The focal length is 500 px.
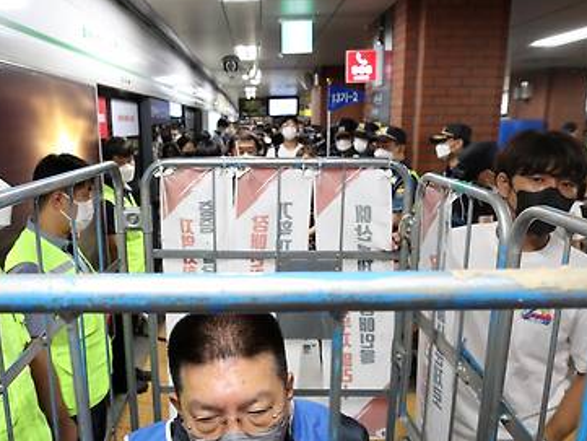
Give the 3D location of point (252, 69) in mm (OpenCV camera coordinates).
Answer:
(-1288, -4567, 15277)

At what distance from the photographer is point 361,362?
2.24 metres

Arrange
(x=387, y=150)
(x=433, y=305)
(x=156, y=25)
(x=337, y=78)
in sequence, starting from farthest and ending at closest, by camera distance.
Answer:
(x=337, y=78) > (x=156, y=25) > (x=387, y=150) > (x=433, y=305)

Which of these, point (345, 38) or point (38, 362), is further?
point (345, 38)

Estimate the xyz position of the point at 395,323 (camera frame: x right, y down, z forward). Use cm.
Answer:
(35, 36, 179)

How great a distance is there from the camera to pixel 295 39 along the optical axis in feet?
26.9

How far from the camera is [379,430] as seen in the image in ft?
7.80

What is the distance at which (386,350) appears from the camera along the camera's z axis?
225 centimetres

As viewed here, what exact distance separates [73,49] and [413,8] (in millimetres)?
4086

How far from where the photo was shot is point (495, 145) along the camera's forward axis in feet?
12.9

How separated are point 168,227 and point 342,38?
868 cm

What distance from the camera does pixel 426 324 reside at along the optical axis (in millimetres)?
1783

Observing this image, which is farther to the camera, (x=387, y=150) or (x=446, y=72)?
(x=446, y=72)

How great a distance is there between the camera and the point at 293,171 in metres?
2.24

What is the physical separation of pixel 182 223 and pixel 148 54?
6384 millimetres

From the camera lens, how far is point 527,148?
6.46ft

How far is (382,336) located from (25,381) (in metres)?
1.44

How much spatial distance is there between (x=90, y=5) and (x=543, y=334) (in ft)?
16.7

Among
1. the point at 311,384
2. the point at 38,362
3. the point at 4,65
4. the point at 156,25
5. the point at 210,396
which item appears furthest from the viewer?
the point at 156,25

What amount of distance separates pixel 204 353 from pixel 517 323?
1.12 meters

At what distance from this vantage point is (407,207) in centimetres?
213

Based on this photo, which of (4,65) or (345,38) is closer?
(4,65)

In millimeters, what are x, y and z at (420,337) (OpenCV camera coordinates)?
(471, 446, 1928)
